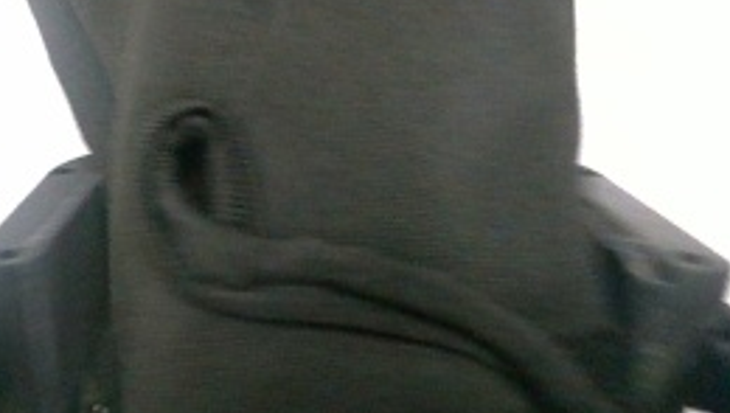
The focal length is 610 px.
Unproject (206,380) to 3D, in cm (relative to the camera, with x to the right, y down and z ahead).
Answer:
(-1.9, 2.0, 6.9)

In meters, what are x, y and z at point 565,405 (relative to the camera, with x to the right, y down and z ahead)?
(0.023, 0.024, 0.076)

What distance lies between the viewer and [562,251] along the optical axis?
0.084 metres

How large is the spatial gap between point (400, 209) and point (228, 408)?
3.2 centimetres

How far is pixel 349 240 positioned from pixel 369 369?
16 mm

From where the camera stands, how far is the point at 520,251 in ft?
0.269

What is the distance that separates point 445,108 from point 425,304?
2.6 cm

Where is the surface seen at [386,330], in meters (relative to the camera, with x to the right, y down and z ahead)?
(0.002, 0.015, 0.074)

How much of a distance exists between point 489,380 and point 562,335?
13 mm

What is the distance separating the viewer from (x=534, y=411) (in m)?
0.075

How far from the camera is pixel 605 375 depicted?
0.081 metres

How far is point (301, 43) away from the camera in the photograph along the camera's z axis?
8.1 cm

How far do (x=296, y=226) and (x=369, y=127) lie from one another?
0.016m

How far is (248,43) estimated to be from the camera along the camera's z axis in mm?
81

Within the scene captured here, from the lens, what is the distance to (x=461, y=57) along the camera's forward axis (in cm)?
8.5

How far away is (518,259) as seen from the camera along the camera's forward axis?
81 mm

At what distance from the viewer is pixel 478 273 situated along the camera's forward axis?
7.8cm
